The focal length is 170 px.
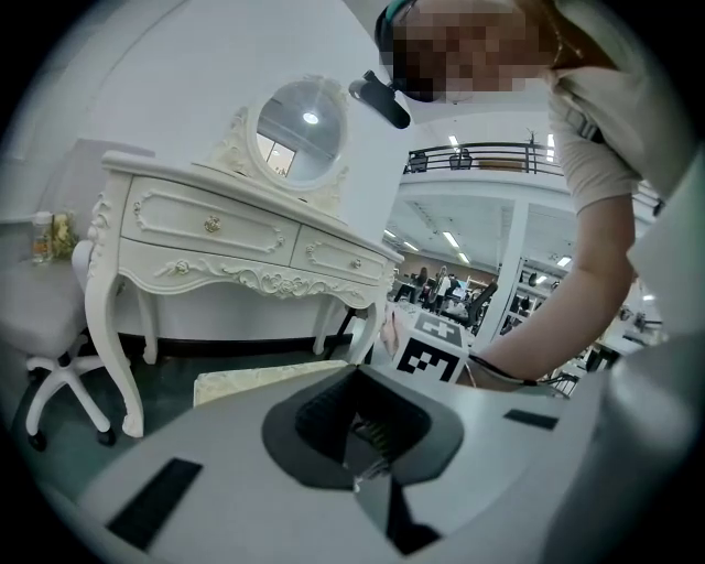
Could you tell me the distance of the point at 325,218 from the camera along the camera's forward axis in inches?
17.48

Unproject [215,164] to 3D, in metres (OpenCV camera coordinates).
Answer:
(-0.540, -0.466, 0.460)

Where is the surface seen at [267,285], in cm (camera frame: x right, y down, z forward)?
(-21.8, 0.8, 39.7)

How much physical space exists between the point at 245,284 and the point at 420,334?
38.6 centimetres

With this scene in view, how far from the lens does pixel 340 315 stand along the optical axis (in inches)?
43.88

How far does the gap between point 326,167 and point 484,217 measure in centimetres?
359.6

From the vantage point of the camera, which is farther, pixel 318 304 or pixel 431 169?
pixel 431 169

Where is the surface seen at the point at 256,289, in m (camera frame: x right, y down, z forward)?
(-0.240, 0.016, 0.380)

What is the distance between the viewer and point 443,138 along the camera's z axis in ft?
9.507

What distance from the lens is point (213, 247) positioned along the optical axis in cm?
28.5

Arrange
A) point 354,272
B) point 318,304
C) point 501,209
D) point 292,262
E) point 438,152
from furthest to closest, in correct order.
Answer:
1. point 438,152
2. point 501,209
3. point 318,304
4. point 354,272
5. point 292,262

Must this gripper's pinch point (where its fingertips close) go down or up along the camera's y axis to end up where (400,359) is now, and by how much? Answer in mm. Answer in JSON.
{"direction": "down", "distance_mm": 24}

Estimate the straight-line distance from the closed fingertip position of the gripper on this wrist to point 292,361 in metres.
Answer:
0.985

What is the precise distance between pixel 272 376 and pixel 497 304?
261.5 cm

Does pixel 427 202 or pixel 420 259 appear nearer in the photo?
pixel 427 202

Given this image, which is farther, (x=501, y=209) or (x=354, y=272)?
(x=501, y=209)

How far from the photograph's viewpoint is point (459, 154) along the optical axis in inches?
97.91

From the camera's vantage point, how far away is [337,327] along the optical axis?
3.700 ft

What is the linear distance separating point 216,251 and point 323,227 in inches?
10.61

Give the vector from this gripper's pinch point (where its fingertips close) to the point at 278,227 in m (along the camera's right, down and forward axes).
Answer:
(-0.190, -0.188, 0.265)

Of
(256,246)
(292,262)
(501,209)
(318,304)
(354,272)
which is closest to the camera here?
(256,246)

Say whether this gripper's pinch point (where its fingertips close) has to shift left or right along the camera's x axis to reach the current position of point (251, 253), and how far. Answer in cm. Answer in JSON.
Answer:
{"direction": "left", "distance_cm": 24.5}

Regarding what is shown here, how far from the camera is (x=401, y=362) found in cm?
15.3

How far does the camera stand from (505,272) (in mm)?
1787

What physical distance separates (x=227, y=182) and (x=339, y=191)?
705 mm

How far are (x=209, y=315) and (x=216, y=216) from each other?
628 mm

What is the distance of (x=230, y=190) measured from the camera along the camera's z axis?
261 millimetres
